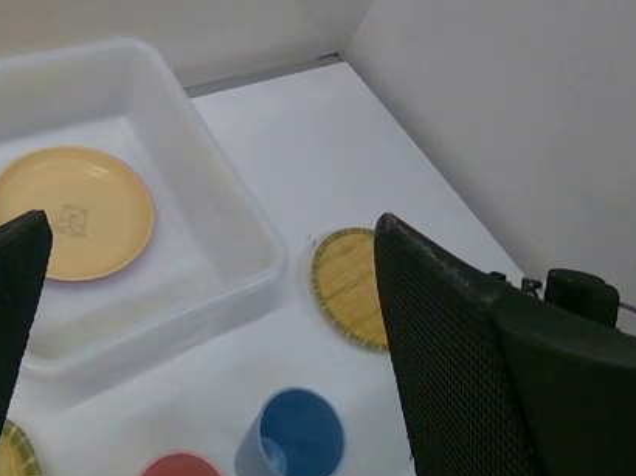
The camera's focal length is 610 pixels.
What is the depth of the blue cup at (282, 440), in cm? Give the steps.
Physical size ≈ 10.3 cm
Opposite edges: (239, 449), (341, 429)
Size in the image = √((341 - 239)² + (449 - 429)²) = 104 px
Depth = focal length · physical size / size in the image = 610 · 10.3 / 104 = 60.4 cm
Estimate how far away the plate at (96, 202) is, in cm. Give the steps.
Physical size ≈ 19.7 cm
Opposite edges: (17, 160), (131, 259)
Size in the image = √((131 - 17)² + (259 - 160)²) = 151 px
Depth = focal length · physical size / size in the image = 610 · 19.7 / 151 = 79.6 cm
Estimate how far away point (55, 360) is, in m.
0.542
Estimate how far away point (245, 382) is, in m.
0.706
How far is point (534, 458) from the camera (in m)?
0.070
